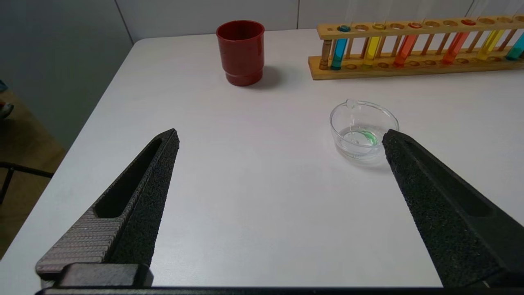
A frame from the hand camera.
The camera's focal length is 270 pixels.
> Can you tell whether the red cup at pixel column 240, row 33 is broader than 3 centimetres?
yep
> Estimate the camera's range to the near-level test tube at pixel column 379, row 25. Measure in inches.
17.3 inches
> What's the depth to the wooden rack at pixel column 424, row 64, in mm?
487 millimetres
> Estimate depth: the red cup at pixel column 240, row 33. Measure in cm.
48.1 centimetres
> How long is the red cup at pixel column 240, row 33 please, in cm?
11.5 centimetres
